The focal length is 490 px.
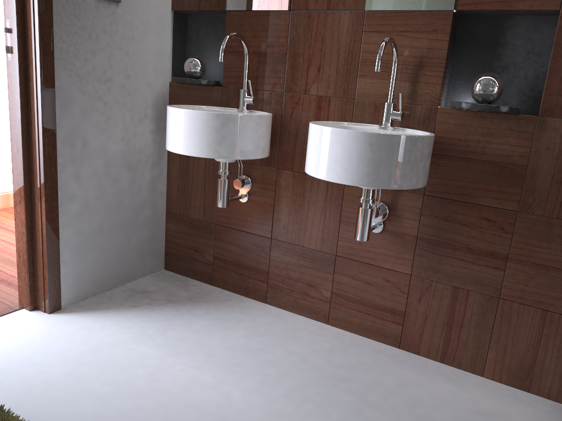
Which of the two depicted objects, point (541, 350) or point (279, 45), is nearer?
point (541, 350)

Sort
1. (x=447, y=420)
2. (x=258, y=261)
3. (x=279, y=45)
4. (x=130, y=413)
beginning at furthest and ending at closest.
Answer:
(x=258, y=261) → (x=279, y=45) → (x=447, y=420) → (x=130, y=413)

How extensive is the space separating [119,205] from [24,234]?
412 millimetres

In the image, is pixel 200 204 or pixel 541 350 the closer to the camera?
pixel 541 350

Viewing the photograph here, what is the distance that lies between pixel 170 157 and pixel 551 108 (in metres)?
1.63

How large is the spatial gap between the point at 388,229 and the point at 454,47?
71cm

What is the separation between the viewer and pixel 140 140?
7.31ft

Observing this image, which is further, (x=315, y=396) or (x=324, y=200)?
(x=324, y=200)

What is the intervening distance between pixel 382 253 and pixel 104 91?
1.31 m

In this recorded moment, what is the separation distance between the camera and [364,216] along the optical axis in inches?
68.0

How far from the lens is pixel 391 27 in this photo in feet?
5.74

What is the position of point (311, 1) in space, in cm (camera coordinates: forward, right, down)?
(188, 12, -81)

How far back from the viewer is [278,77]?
6.60 feet

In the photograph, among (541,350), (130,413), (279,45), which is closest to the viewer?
(130,413)

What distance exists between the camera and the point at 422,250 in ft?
6.00

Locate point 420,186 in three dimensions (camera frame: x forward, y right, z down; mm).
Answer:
(1543, 443, -77)

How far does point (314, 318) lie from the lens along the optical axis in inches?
83.7

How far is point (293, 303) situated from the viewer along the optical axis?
2.17m

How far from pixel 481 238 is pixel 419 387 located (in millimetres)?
566

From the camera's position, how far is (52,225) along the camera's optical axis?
1.92 m

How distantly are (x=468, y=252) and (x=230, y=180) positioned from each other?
3.19ft

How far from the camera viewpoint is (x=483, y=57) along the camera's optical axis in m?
1.72

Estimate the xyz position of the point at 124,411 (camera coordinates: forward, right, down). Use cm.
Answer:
(145, -46, 60)
